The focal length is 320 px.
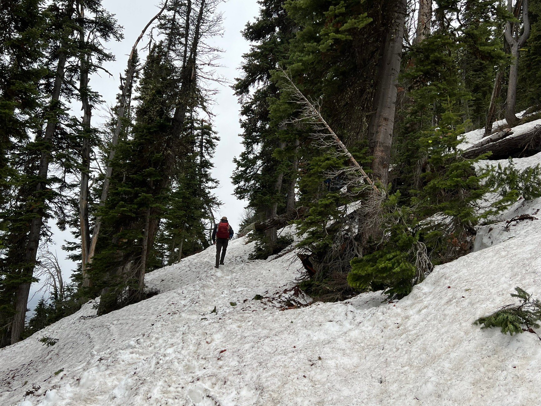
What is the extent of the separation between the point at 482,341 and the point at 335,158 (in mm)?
4339

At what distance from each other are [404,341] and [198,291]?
23.1ft

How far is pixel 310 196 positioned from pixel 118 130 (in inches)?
522

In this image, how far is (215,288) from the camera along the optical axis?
34.1 ft

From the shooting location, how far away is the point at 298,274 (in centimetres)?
1008

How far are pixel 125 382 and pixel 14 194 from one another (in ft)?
42.5

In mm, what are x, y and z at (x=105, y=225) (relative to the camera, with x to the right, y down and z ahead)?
(-6671, 923, 13520)

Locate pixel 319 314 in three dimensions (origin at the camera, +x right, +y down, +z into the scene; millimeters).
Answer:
(924, 2068, 5876)

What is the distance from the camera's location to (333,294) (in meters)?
7.14

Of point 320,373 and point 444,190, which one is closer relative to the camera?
point 320,373

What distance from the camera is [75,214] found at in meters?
17.0

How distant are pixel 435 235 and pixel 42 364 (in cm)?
1026

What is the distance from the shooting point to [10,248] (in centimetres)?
1560

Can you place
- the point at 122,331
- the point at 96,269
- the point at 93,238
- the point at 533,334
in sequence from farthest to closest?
the point at 93,238, the point at 96,269, the point at 122,331, the point at 533,334

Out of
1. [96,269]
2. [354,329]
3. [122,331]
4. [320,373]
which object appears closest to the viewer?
[320,373]

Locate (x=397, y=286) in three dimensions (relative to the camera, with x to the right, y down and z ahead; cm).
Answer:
(226, 147, 555)

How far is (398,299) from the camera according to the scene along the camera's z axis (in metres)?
5.65

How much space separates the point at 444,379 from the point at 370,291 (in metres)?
3.26

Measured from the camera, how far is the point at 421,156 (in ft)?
34.8

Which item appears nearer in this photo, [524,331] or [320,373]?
[524,331]

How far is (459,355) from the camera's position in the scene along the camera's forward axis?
11.7 ft

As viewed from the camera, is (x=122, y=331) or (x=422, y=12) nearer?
(x=122, y=331)

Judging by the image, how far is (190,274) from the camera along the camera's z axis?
1396cm
